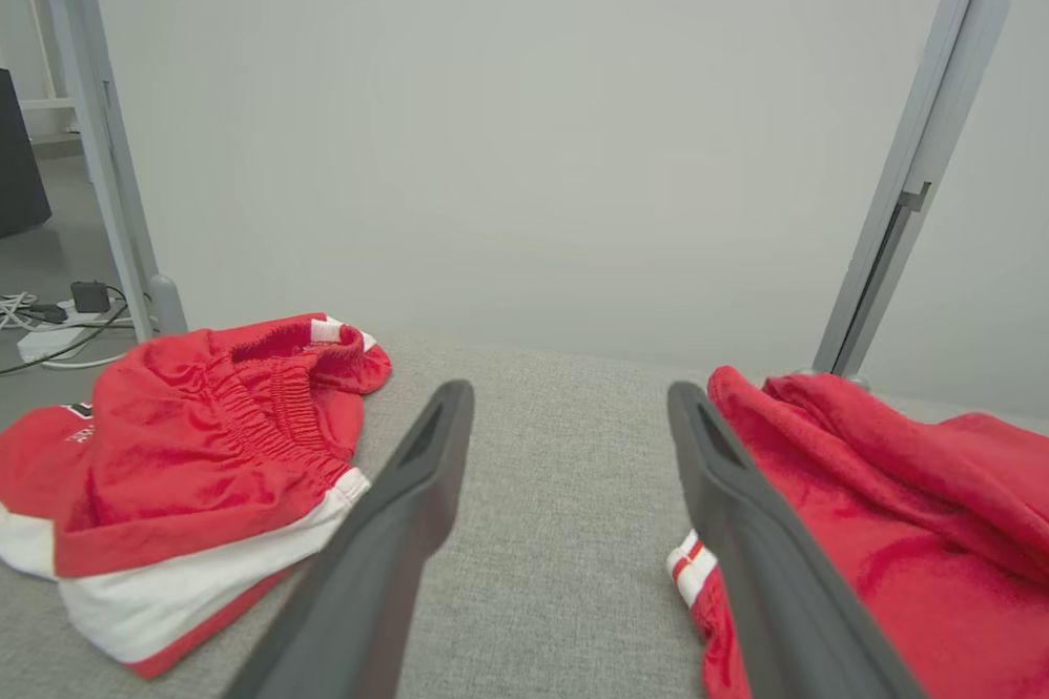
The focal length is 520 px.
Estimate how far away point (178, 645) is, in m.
0.172
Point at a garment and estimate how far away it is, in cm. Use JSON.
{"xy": [150, 495], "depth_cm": 18.9}
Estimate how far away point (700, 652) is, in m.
0.195
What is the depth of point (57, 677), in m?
0.166
